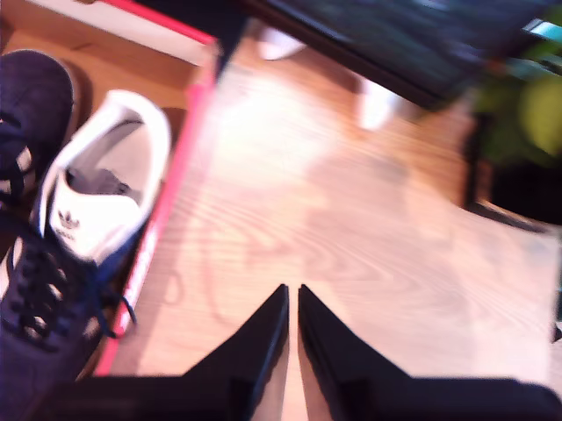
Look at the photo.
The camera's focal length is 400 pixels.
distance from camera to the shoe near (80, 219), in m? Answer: 0.279 meters
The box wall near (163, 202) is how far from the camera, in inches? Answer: 12.8 inches
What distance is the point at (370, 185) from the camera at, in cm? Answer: 44.1 centimeters
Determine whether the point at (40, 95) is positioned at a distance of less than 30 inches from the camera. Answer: yes
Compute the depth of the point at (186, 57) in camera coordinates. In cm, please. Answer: 31.5 centimeters
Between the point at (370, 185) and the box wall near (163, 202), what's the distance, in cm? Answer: 22.5 centimeters
